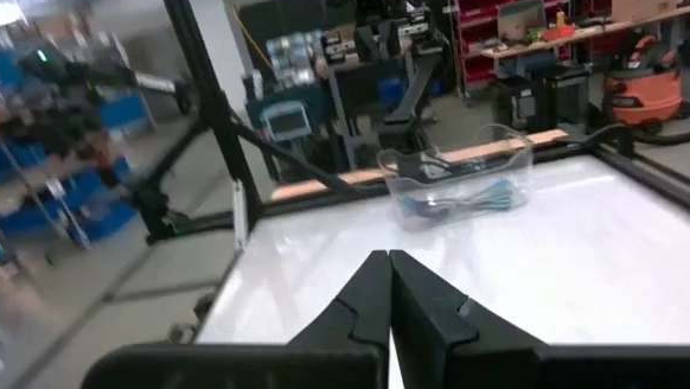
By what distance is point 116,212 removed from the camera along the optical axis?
3586mm

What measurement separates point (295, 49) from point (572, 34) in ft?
6.650

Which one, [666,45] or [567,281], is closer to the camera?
[567,281]

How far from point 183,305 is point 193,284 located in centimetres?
21.2

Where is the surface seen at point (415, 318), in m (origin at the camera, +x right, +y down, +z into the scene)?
(0.014, 0.024, 0.075)

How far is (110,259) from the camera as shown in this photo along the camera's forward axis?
120.14 inches

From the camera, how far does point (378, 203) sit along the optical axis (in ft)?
2.607

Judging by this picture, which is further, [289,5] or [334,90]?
[289,5]

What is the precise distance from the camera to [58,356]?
6.682 ft

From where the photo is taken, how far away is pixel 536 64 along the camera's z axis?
3034 mm

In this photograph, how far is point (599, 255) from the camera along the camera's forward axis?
0.495 metres

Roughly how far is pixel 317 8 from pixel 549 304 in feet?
15.561

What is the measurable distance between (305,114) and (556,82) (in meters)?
1.867

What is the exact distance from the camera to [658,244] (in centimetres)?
48.6

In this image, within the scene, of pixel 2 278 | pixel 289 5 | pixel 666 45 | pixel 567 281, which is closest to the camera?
pixel 567 281

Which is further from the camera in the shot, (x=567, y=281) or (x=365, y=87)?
(x=365, y=87)

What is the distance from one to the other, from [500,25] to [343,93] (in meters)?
1.580

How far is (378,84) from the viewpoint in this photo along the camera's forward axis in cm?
367.1

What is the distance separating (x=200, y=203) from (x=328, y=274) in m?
3.237

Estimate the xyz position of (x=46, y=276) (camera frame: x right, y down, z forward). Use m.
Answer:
(-2.376, 0.657, 3.027)

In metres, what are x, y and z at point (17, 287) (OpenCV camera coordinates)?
(-2.557, 0.727, 2.965)

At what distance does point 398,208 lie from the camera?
726 mm

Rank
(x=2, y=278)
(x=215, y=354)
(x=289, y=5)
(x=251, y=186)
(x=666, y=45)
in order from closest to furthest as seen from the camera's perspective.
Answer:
(x=215, y=354)
(x=251, y=186)
(x=666, y=45)
(x=2, y=278)
(x=289, y=5)
